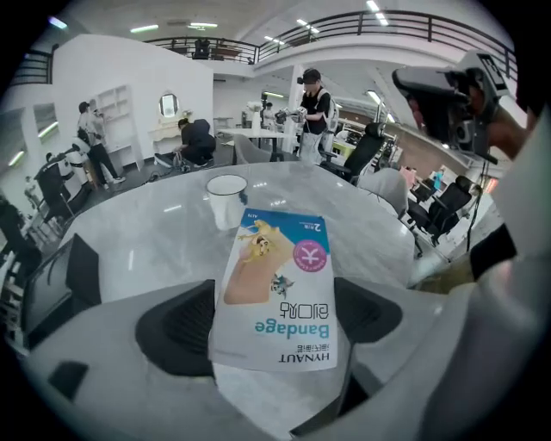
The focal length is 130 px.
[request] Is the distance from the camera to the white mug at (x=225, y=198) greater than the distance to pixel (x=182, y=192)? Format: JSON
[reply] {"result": false}
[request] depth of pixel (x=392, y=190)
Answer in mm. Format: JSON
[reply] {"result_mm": 896}
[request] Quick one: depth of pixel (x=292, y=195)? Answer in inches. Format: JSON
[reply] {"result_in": 16.0}
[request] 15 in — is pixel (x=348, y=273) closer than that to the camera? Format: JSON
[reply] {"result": true}
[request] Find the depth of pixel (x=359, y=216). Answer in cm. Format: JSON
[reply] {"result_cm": 37.3}
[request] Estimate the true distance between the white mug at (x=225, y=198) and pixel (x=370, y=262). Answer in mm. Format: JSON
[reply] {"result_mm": 330}
